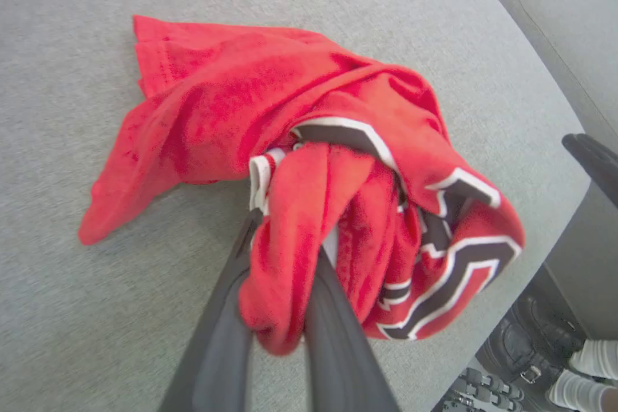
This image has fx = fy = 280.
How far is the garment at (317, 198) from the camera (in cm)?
13.3
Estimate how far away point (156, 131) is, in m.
0.140
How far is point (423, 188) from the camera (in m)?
0.104
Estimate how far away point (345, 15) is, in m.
0.271
